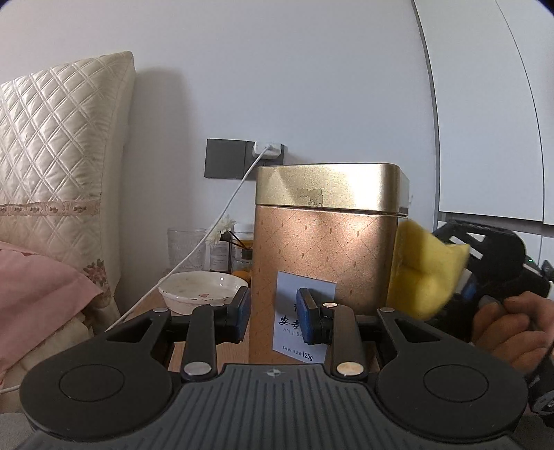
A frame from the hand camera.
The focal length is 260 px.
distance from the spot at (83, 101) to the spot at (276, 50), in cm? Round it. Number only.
48
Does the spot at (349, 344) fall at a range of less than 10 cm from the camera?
Yep
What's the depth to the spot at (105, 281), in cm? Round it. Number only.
42
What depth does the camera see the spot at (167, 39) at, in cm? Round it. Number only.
48
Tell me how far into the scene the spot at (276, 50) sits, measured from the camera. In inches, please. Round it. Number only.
21
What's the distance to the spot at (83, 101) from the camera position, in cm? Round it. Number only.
34
